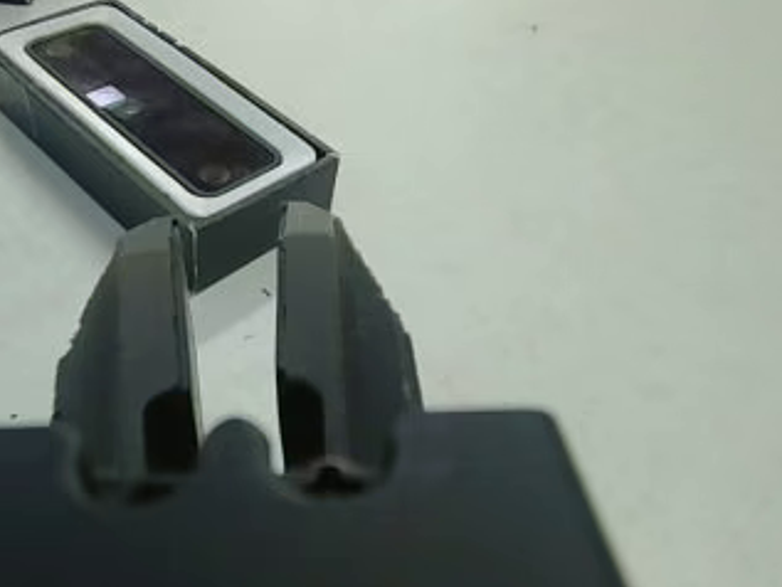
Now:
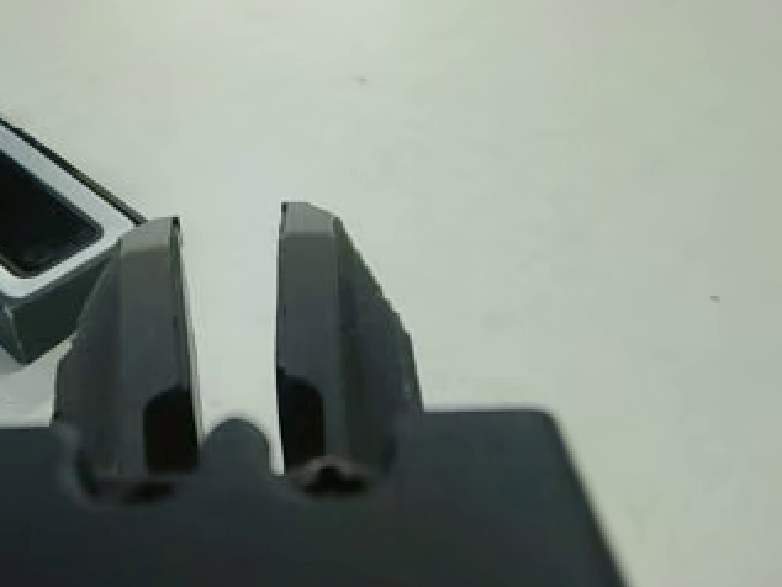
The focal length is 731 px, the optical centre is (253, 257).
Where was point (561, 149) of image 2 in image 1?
[761, 112]
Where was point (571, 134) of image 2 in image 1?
[770, 98]
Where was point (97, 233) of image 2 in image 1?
[276, 158]
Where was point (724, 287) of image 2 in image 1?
out of view
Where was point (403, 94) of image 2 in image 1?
[578, 45]
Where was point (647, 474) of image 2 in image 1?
out of view
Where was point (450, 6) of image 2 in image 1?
out of view
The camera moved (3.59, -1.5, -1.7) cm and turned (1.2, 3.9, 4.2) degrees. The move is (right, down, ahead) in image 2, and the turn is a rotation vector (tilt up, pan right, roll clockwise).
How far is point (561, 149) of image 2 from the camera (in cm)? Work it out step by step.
Match in image 1: (761, 112)
Lens distortion: small
Without the rotation = (761, 112) rotated by (-1.2, -3.9, -4.2) degrees = (678, 100)
Parallax in x = 678 - 561 = 117 px
Pixels from centre = 678 - 253 = 425 px
Depth = (focal length * move right - pixels from centre * move ahead) / parallax = (731 * 3.59 - 425 * (-1.7)) / 117 = (2624.29 - (-722.5)) / 117 = 3346.79 / 117 = 28.6 cm
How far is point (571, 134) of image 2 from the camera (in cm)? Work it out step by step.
Match in image 1: (770, 98)
Lens distortion: small
Without the rotation = (770, 98) rotated by (-1.2, -3.9, -4.2) degrees = (685, 87)
Parallax in x = 685 - 571 = 114 px
Pixels from centre = 685 - 253 = 432 px
Depth = (focal length * move right - pixels from centre * move ahead) / parallax = (731 * 3.59 - 432 * (-1.7)) / 114 = (2624.29 - (-734.4)) / 114 = 3358.69 / 114 = 29.5 cm
